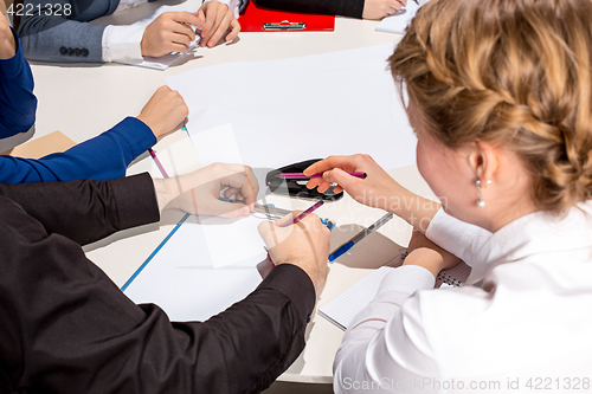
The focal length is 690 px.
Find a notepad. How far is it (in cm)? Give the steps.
Location: (353, 299)
Opposite edges: (328, 320), (391, 267)
Span in pixels = sqrt((391 - 328)^2 + (320 - 267)^2) = 82 px
True span: about 11.7 cm
Distance from the camera = focal length * true span / span in pixels = 690 * 11.7 / 82 = 98.5 cm
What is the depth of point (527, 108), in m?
0.767
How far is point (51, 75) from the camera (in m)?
1.458
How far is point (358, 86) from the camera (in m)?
1.369
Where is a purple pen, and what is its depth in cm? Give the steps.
Location: (315, 175)
Opposite edges: (278, 175), (365, 174)
Span in pixels = sqrt((365 - 278)^2 + (175 - 174)^2) = 87 px
True span: about 14.3 cm
Distance from the camera = focal length * true span / span in pixels = 690 * 14.3 / 87 = 113.4 cm
